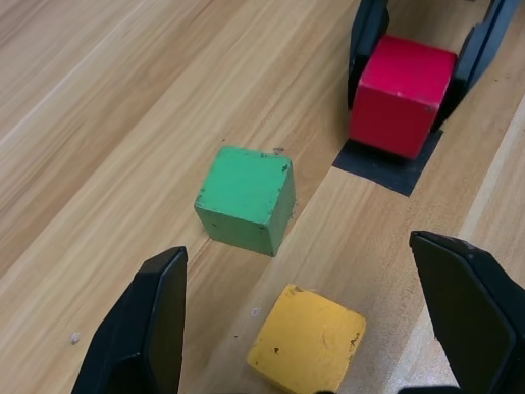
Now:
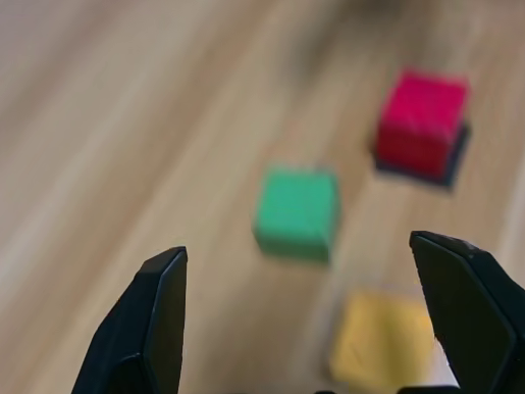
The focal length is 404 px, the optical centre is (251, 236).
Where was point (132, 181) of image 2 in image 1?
[84, 142]
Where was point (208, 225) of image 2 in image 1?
[157, 197]
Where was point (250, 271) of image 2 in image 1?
[193, 249]
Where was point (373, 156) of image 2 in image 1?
[339, 144]
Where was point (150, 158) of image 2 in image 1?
[107, 120]
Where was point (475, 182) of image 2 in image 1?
[435, 183]
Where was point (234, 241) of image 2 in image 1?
[182, 217]
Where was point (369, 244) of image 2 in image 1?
[319, 235]
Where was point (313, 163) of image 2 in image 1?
[274, 145]
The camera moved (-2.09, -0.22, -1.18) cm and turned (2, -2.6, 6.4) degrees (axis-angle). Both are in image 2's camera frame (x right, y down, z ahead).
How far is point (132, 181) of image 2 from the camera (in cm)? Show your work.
Match in image 1: (84, 142)
Lens distortion: small
With the camera's turn undone = (84, 142) rotated by (-2, 2.6, -6.4) degrees = (98, 176)
Disparity in x = 98 − 132 = -34 px
Pixels from centre = 98 − 251 = -153 px
Depth = (focal length × move right − pixels from centre × move ahead) / disparity = (404 × (-2.09) − (-153) × (-1.18)) / (-34) = (-844.36 − 180.54) / (-34) = -1024.9 / (-34) = 30.1 cm
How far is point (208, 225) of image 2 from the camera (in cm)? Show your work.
Match in image 1: (157, 197)
Lens distortion: small
With the camera's turn undone = (157, 197) rotated by (-2, 2.6, -6.4) degrees = (173, 221)
Disparity in x = 173 − 208 = -35 px
Pixels from centre = 173 − 251 = -78 px
Depth = (focal length × move right − pixels from centre × move ahead) / disparity = (404 × (-2.09) − (-78) × (-1.18)) / (-35) = (-844.36 − 92.04) / (-35) = -936.4 / (-35) = 26.8 cm
